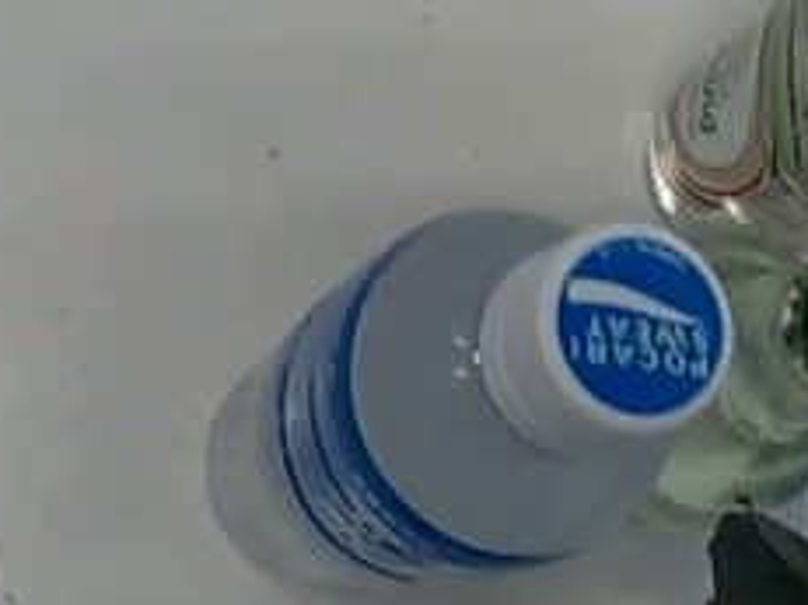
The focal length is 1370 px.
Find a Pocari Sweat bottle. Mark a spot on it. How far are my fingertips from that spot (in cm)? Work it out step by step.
Where the fingertips would meet: at (335, 535), depth ≈ 14.9 cm
Pocari Sweat bottle: at (470, 414), depth ≈ 21.0 cm
Forward = object depth - fingertip depth = 21.0 - 14.9 = 6.1 cm
Right of the fingertips ≈ 1.8 cm
Down from the fingertips ≈ -1.1 cm
Distance = √(forward² + right² + down²) = √(6.1² + 1.8² + (-1.1)²) = 6.5 cm
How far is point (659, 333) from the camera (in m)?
0.184
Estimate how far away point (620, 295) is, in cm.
18.3
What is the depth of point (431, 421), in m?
0.212
